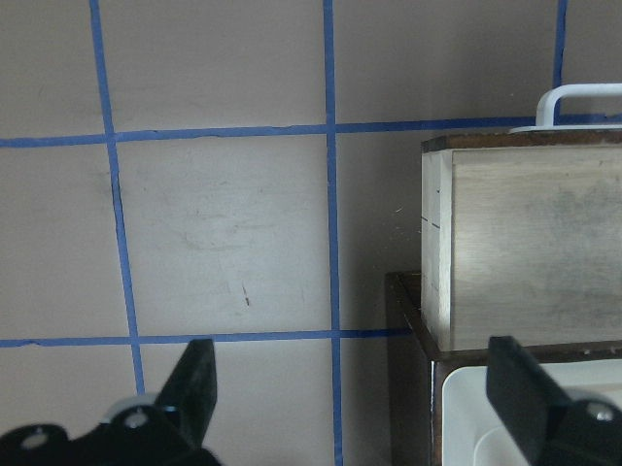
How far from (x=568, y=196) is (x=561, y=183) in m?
0.013

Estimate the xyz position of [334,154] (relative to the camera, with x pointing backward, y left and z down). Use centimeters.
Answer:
(-49.4, -1.7, -8.4)

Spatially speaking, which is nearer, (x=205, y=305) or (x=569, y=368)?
(x=569, y=368)

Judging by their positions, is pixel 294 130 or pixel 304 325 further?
pixel 304 325

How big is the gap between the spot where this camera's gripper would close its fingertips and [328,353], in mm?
395

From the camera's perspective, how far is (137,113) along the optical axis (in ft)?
1.597

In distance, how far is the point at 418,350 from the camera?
0.361m

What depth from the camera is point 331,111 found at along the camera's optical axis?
19.11 inches

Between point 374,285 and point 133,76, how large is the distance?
348 mm

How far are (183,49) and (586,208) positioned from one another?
1.359 ft

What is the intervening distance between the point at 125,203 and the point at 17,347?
0.741ft

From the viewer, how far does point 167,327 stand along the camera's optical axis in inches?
21.06

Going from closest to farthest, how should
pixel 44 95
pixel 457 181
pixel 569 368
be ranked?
pixel 569 368, pixel 457 181, pixel 44 95

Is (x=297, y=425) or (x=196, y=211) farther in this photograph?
(x=297, y=425)

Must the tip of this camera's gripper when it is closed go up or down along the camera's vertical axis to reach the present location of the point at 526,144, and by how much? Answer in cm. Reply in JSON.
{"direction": "up", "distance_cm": 9.8}

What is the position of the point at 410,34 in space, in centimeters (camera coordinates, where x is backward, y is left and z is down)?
(-47.0, -9.5, -20.4)

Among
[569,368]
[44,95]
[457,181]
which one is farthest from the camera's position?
[44,95]

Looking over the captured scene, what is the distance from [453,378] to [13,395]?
53.6 centimetres

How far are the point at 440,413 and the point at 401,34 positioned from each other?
36.5 cm

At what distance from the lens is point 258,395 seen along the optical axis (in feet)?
1.807

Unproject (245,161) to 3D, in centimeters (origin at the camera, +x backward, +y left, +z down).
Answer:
(-49.6, 8.0, -7.6)

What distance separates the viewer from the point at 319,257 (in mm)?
517

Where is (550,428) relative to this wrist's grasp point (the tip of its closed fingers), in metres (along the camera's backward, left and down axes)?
(0.055, -0.042, 0.007)

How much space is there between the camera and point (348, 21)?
0.468 meters

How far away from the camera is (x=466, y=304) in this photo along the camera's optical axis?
391 millimetres

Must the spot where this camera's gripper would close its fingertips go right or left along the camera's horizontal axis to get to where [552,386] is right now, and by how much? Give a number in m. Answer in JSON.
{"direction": "right", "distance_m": 0.046}

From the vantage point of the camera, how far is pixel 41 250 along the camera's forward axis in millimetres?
518
